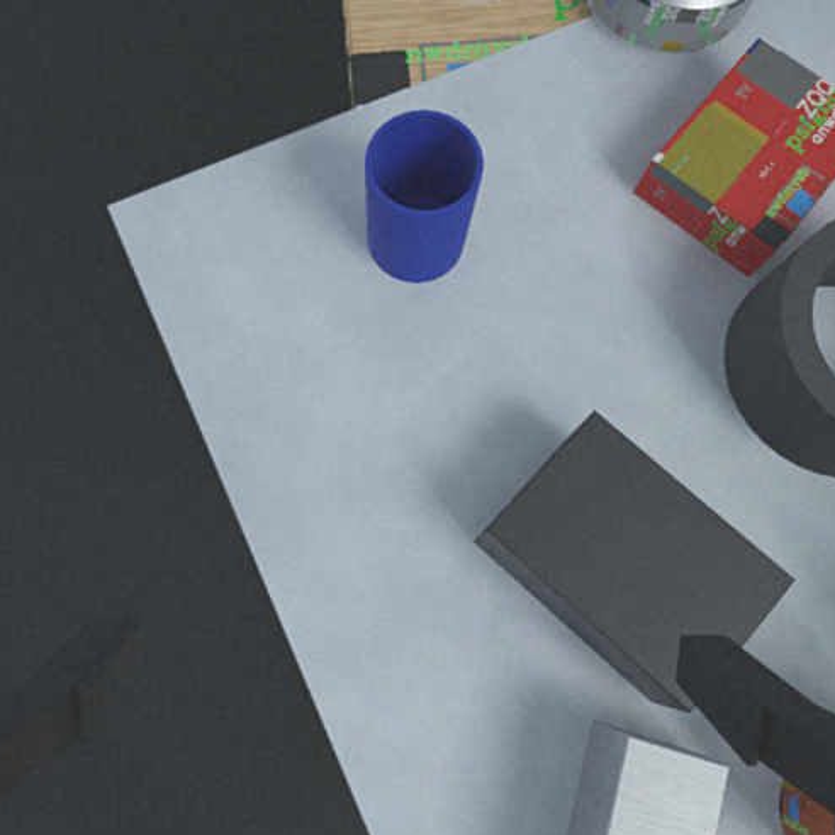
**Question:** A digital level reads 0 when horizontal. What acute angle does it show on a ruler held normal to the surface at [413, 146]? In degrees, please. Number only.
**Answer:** 0

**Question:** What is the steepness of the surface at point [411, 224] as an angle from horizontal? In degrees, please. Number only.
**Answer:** 90

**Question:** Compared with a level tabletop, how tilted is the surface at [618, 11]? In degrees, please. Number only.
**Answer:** 90

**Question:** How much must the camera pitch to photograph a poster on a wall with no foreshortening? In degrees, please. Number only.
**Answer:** 74

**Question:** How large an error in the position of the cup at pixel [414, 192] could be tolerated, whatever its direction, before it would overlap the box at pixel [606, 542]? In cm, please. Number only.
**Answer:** 9

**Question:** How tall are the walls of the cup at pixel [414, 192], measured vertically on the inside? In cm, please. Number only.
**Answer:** 5

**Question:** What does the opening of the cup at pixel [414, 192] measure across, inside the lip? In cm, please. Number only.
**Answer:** 4

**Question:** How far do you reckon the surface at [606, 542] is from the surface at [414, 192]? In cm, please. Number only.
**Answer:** 18

